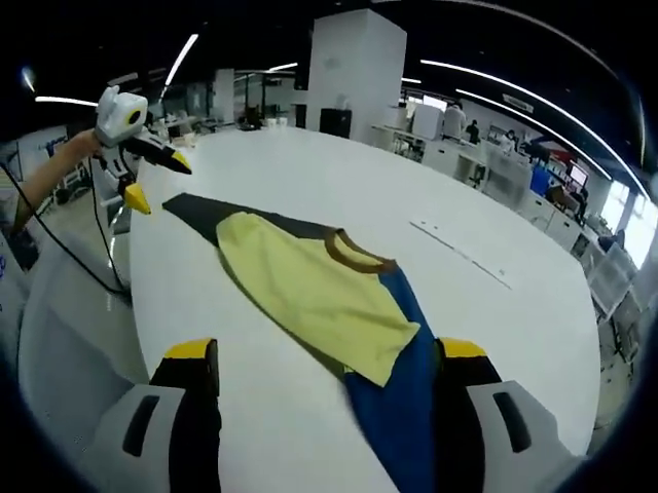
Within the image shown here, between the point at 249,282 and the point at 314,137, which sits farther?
the point at 314,137

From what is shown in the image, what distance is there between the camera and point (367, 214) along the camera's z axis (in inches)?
19.61

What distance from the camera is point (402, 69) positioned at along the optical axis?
239.5cm

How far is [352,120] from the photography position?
253.6cm

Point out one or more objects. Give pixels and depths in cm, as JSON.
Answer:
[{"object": "brown collar", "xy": [356, 252], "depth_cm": 38.0}, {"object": "black sleeve", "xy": [206, 215], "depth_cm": 44.1}, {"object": "blue sleeve", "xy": [396, 395], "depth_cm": 18.9}]

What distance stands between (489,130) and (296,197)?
6827 millimetres

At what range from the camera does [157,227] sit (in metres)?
0.393

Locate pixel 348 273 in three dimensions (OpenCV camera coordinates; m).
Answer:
(0.033, 0.041, 0.327)

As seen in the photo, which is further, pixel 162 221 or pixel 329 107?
pixel 329 107

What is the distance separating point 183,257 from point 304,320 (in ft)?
0.832

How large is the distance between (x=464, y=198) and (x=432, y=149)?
5.391 ft

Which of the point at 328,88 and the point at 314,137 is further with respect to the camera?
the point at 328,88

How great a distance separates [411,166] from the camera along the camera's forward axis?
2.906ft

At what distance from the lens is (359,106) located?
2.441 meters

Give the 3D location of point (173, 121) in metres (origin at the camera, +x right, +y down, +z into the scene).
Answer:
(-3.698, -3.039, 3.640)

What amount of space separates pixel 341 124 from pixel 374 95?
2.465 ft

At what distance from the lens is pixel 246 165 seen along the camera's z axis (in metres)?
0.711

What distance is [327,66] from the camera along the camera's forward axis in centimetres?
233.8
